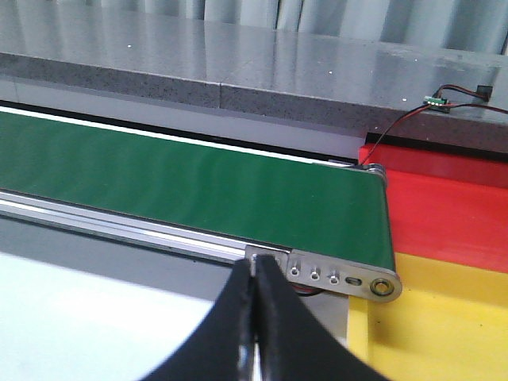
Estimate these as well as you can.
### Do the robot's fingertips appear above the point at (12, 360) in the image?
Yes.

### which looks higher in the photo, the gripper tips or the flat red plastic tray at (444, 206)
The flat red plastic tray at (444, 206) is higher in the photo.

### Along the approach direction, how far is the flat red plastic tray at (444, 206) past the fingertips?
The flat red plastic tray at (444, 206) is 35.6 centimeters ahead.

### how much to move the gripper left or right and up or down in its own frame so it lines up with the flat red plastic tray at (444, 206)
The alignment correction needed for the flat red plastic tray at (444, 206) in the gripper's own frame is 23.7 centimeters right and 13.2 centimeters down.

